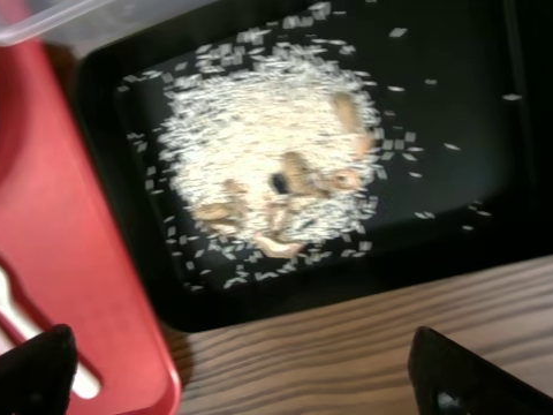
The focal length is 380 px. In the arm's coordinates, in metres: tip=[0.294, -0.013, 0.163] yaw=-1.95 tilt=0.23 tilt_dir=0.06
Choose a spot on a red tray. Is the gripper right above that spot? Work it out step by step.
Red tray: pixel (31, 217)
Where the gripper would land: (267, 205)
Gap right in the image ≈ -0.180 m
Gap up in the image ≈ -0.016 m
Image right, in the arm's axes = (cos(yaw), sin(yaw)) = (cos(-1.95), sin(-1.95)) = (-0.370, -0.929)
Image up, in the arm's axes = (-sin(yaw), cos(yaw)) = (0.929, -0.370)
Move = gap right * image right + gap up * image up = -0.180 * (-0.370, -0.929) + (-0.016) * (0.929, -0.370) = (0.052, 0.173) m
Goal = tip + move = (0.294, -0.013) + (0.052, 0.173) = (0.346, 0.160) m
Length of the move = sqrt(0.052^2 + 0.173^2) = 0.181 m
Lined up (within 0.02 m)? 0.181 >= 0.02, so no
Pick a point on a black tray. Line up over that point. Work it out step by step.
Black tray: pixel (497, 50)
Where the gripper would land: (267, 205)
Gap right in the image ≈ 0.135 m
Gap up in the image ≈ 0.098 m
Image right, in the arm's axes = (cos(yaw), sin(yaw)) = (cos(-1.95), sin(-1.95)) = (-0.370, -0.929)
Image up, in the arm's axes = (-sin(yaw), cos(yaw)) = (0.929, -0.370)
Move = gap right * image right + gap up * image up = 0.135 * (-0.370, -0.929) + 0.098 * (0.929, -0.370) = (0.041, -0.162) m
Goal = tip + move = (0.294, -0.013) + (0.041, -0.162) = (0.335, -0.175) m
Length of the move = sqrt(0.041^2 + (-0.162)^2) = 0.167 m
Lined up before the move (within 0.02 m)? 0.167 >= 0.02, so no
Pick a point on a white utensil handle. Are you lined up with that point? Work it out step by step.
White utensil handle: pixel (85, 386)
Where the gripper would land: (267, 205)
Gap right in the image ≈ -0.148 m
Gap up in the image ≈ -0.159 m
Image right, in the arm's axes = (cos(yaw), sin(yaw)) = (cos(-1.95), sin(-1.95)) = (-0.370, -0.929)
Image up, in the arm's axes = (-sin(yaw), cos(yaw)) = (0.929, -0.370)
Move = gap right * image right + gap up * image up = -0.148 * (-0.370, -0.929) + (-0.159) * (0.929, -0.370) = (-0.093, 0.196) m
Goal = tip + move = (0.294, -0.013) + (-0.093, 0.196) = (0.201, 0.183) m
Length of the move = sqrt((-0.093)^2 + 0.196^2) = 0.217 m
Lined up (within 0.02 m)? 0.217 >= 0.02, so no
